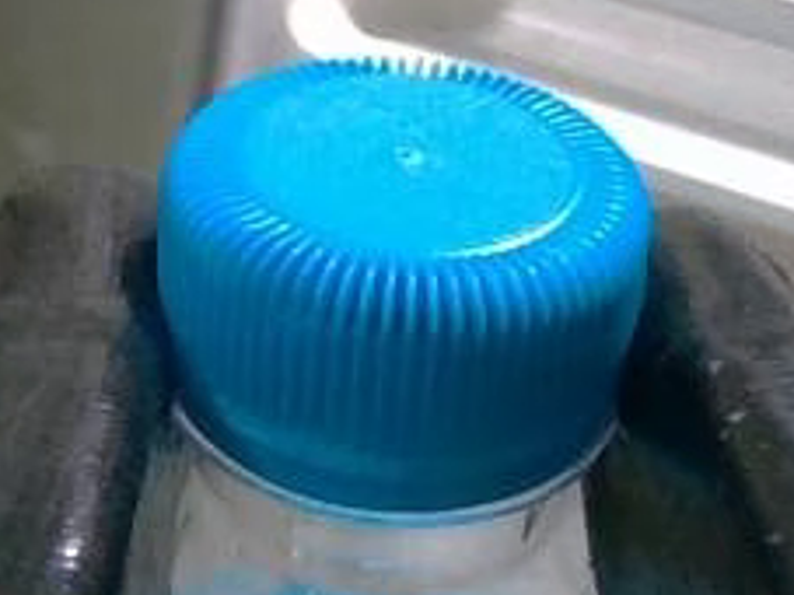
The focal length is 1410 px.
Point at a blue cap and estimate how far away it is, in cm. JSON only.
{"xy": [397, 278], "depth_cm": 7.5}
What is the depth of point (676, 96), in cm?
35.8
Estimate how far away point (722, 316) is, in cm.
8.0
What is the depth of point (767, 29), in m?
0.325
